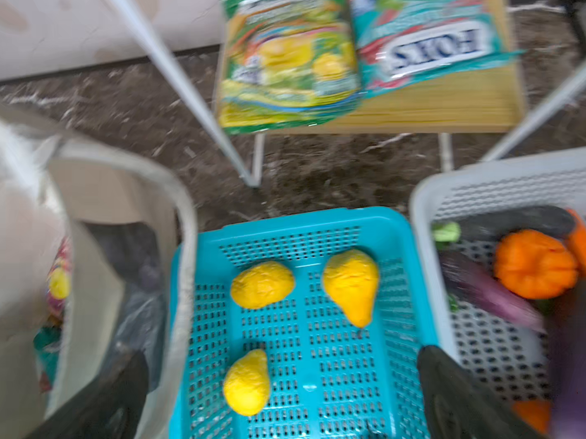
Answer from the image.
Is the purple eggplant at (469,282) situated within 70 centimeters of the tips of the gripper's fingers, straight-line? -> Yes.
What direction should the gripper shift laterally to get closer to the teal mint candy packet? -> Right.
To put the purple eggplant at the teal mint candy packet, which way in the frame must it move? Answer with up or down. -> Up.
